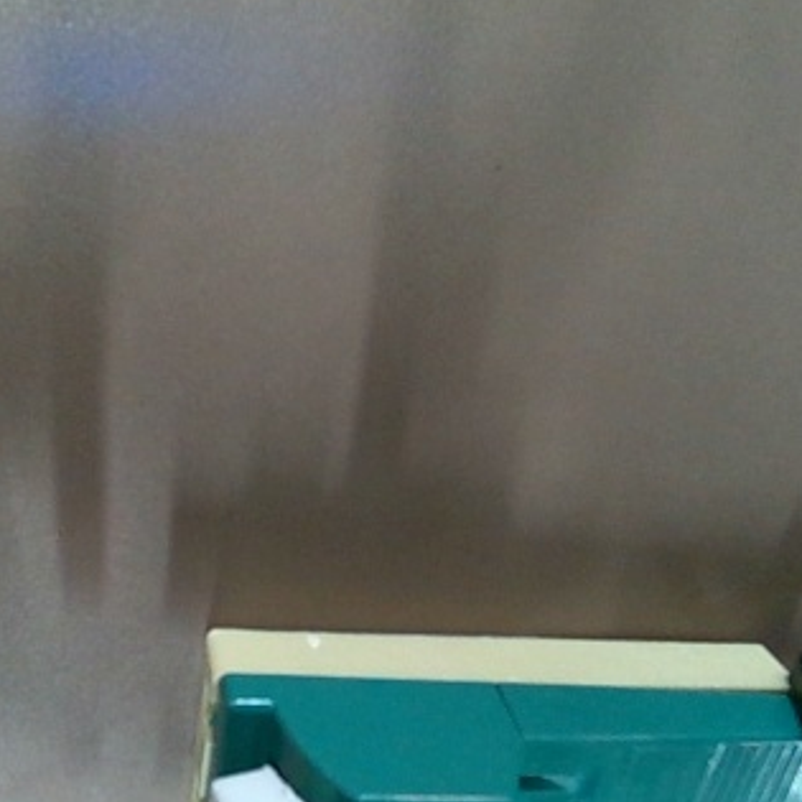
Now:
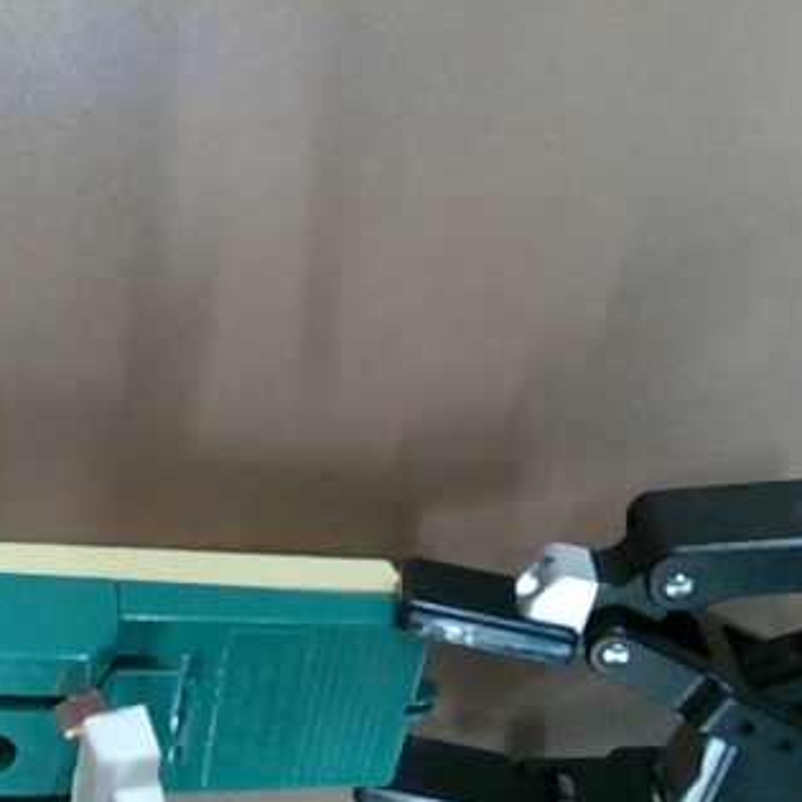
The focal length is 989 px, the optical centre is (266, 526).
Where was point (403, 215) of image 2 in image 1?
out of view
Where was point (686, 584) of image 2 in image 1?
out of view
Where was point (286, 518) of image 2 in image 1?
[657, 601]
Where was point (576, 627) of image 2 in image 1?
out of view
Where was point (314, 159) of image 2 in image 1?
[746, 209]
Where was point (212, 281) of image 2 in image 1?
[614, 350]
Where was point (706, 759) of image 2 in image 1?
out of view
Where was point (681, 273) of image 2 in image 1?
out of view
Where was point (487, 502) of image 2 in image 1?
out of view
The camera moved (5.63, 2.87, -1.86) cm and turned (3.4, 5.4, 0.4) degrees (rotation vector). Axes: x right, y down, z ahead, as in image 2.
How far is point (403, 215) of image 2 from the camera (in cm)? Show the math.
Same point in image 1: out of view, so can't triangulate
Depth ≈ 20.5 cm
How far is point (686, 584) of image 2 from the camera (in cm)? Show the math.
Same point in image 1: out of view, so can't triangulate
Depth ≈ 18.8 cm
